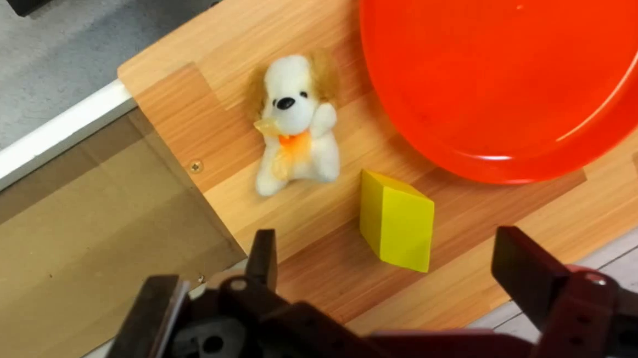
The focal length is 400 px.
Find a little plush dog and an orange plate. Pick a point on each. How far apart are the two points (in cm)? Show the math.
Little plush dog: pixel (292, 91), depth ≈ 18.7 cm
Orange plate: pixel (519, 83), depth ≈ 21.4 cm
Gap in the image plane ≈ 11.9 cm
Depth gap = 21.4 - 18.7 = 2.7 cm
Distance = sqrt(gap in the image plane^2 + depth gap^2) = sqrt(11.9^2 + 2.7^2) = 12.2 cm
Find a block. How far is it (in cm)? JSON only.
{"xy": [395, 206], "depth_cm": 16.9}
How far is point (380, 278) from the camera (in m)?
0.245
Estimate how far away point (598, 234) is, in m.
0.248
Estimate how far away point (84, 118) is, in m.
0.219
